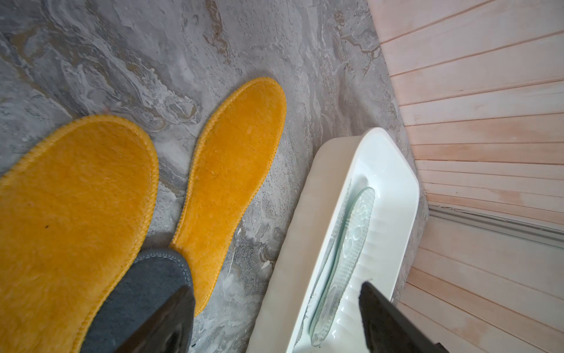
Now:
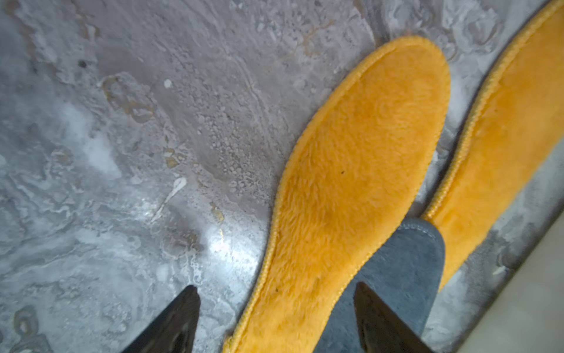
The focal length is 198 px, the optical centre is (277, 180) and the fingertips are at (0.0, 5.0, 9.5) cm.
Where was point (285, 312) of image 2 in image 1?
out of view
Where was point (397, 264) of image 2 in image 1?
[145, 289]
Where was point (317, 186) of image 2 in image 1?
[12, 246]
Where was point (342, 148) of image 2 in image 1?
[40, 206]
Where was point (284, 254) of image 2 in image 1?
out of view
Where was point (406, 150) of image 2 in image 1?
[122, 198]
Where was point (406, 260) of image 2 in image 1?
[153, 284]
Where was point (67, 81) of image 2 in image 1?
out of view
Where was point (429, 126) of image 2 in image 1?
[141, 178]
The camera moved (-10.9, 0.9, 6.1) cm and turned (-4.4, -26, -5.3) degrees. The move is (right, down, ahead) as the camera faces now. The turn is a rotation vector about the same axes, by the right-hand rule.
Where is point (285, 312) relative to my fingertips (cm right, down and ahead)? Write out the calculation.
Match in image 1: out of view, so can't triangulate
Estimated depth: about 12.3 cm
Right of the camera: about 0.6 cm
Down from the camera: about 7.7 cm
Offset = (right, down, depth) - fingertips = (0.6, 7.7, 12.3) - (0.0, 5.0, 9.5) = (0.6, 2.7, 2.8) cm
Would the fingertips close on that exact spot? no
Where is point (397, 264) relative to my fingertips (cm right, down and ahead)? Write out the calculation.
Match in image 1: (145, 289)
Lens distortion: small
With the camera's turn undone = (145, 289) rotated by (4.4, 26, 5.3) degrees = (246, 248)
Disparity in x = 246 - 397 = -151 px
Pixels from centre = 246 - 277 = -31 px
Depth = (focal length * move right - pixels from centre * move ahead) / disparity = (198 * (-10.9) - (-31) * 6.1) / (-151) = (-2158.2 - (-189.1)) / (-151) = -1969.1 / (-151) = 13.0 cm
Right of the camera: about 7.9 cm
Down from the camera: about 5.2 cm
Offset = (right, down, depth) - fingertips = (7.9, 5.2, 13.0) - (0.0, 5.0, 9.5) = (7.9, 0.2, 3.5) cm
Would the fingertips close on that exact spot? no
